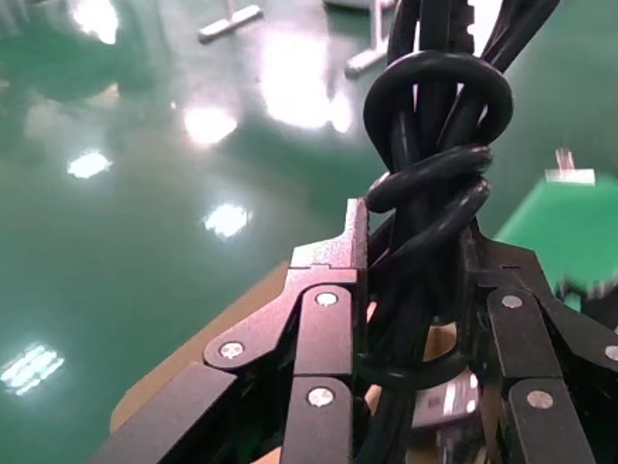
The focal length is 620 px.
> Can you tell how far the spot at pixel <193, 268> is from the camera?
1.92 meters
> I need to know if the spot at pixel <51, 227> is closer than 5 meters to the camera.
yes
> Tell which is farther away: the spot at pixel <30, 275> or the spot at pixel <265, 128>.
the spot at pixel <265, 128>
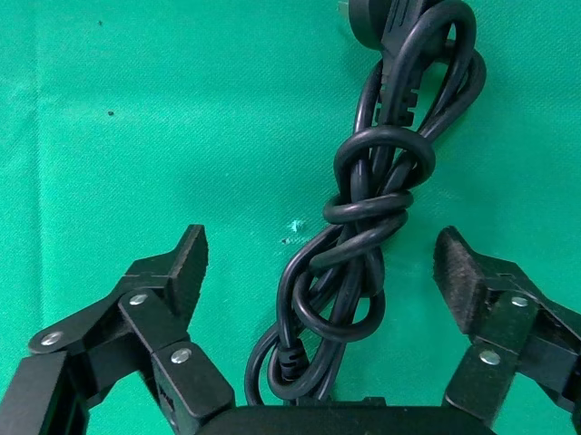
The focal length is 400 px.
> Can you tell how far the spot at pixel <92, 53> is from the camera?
0.20 meters
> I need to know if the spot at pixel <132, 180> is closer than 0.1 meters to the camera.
no
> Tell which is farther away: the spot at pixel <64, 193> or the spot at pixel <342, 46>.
the spot at pixel <64, 193>
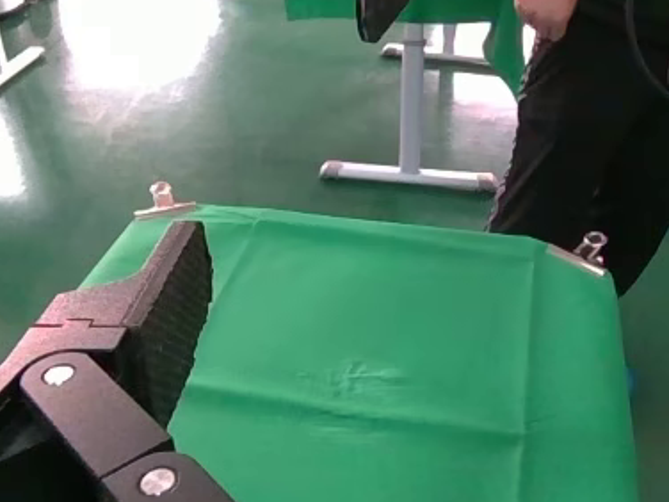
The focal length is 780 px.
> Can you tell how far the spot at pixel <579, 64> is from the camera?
1.04 meters
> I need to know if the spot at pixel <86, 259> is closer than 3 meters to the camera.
yes
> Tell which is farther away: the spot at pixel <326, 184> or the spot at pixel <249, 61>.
the spot at pixel <249, 61>
